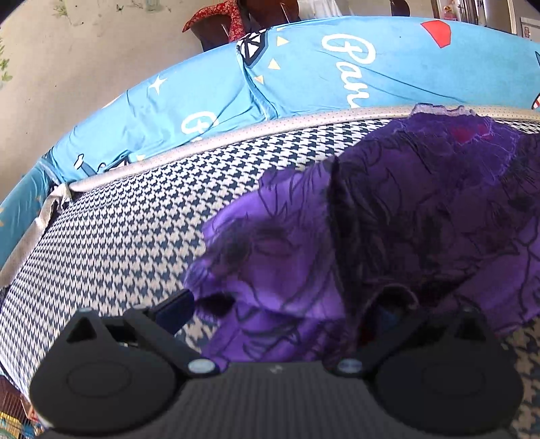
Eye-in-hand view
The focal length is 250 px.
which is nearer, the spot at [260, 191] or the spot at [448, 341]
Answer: The spot at [448, 341]
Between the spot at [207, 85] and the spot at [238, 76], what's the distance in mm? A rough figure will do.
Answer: 60 mm
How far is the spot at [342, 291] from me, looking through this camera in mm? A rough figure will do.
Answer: 117 mm
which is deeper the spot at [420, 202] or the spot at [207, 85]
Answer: The spot at [207, 85]
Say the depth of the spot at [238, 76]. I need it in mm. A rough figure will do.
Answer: 358 mm
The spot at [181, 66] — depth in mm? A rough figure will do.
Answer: 371 mm
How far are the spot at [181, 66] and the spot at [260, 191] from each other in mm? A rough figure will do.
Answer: 367 mm
